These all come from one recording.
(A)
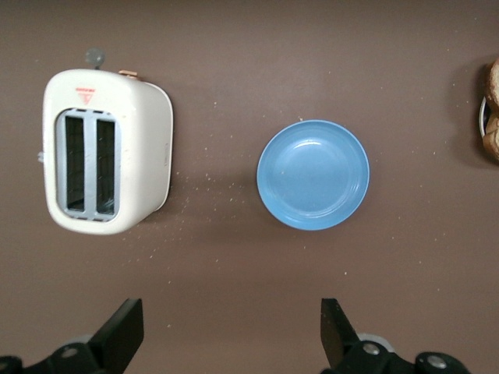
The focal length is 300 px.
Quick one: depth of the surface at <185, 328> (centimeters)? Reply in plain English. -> The camera is separated from the surface at <185, 328> by 63.3 centimetres.
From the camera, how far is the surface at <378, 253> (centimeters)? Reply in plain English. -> Looking through the camera, the surface at <378, 253> is about 59.1 centimetres away.
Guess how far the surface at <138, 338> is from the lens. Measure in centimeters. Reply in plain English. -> The surface at <138, 338> has a depth from the camera of 14.6 centimetres.
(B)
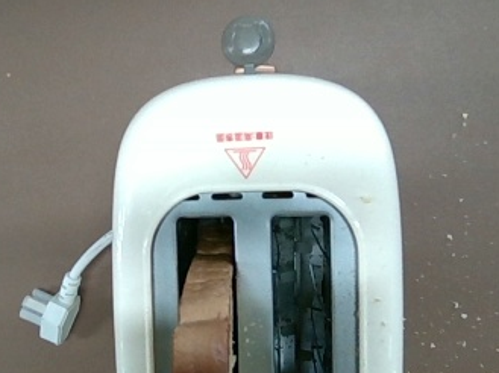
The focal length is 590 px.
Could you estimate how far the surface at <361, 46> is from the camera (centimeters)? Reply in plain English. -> Relative to the camera, the surface at <361, 46> sits at a depth of 40.5 centimetres.
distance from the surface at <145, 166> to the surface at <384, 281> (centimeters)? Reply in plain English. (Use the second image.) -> The direct distance between the surface at <145, 166> and the surface at <384, 281> works out to 11.3 centimetres.
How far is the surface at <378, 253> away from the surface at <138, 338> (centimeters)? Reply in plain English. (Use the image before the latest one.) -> The surface at <378, 253> and the surface at <138, 338> are 54.2 centimetres apart.
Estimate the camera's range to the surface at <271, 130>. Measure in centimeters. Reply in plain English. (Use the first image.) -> The depth at the surface at <271, 130> is 54.6 centimetres.
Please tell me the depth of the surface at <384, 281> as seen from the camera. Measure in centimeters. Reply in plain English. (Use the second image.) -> By my estimate, the surface at <384, 281> is 25.5 centimetres from the camera.
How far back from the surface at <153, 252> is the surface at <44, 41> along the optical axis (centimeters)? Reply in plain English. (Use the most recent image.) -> Subtracting the depth of the surface at <153, 252> from that of the surface at <44, 41> gives 15.1 centimetres.
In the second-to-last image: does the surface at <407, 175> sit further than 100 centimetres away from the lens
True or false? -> false
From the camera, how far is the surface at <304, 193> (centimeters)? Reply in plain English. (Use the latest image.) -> The camera sees the surface at <304, 193> at a depth of 25.5 centimetres.
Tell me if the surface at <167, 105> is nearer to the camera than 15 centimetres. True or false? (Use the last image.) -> false
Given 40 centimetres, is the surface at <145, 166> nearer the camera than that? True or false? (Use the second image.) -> true
